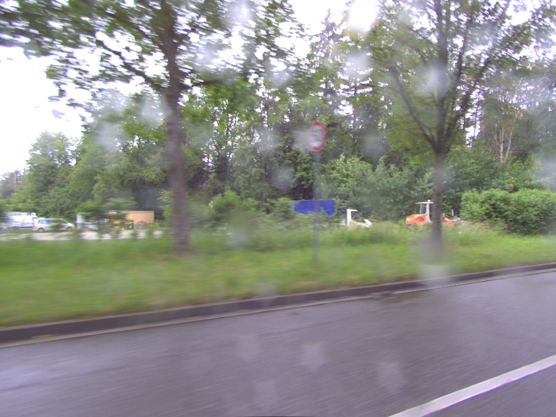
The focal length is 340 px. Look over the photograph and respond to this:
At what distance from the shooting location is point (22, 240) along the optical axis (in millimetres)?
6686

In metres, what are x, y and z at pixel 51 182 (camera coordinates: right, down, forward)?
(-41.08, -4.48, 62.46)

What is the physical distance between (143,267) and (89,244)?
7.42 ft

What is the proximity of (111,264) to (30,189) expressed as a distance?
235 ft

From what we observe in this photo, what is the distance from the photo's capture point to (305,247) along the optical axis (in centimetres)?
931

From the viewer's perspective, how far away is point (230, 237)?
30.2ft

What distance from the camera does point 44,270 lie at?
19.2 ft

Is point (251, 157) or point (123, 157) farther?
point (123, 157)

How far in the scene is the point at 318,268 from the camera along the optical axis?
21.8 feet

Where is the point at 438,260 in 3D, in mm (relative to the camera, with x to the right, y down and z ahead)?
(3761, 1177, 7972)

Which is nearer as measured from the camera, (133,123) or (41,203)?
(133,123)

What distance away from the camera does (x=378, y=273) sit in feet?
22.3

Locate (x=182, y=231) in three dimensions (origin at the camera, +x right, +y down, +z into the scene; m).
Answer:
(-2.15, 0.50, 7.74)

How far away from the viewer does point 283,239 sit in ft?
32.7

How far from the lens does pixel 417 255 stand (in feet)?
28.0

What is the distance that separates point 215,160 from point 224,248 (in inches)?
1825

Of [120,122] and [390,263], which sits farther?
[120,122]

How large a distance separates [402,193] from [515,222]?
13400mm

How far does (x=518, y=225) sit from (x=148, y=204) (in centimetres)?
5784

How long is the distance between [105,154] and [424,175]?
139 ft

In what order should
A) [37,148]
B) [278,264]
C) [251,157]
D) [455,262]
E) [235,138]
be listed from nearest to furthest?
[278,264] < [455,262] < [251,157] < [235,138] < [37,148]

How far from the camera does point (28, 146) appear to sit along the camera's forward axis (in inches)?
2501

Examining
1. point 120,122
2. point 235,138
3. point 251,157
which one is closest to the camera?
point 120,122
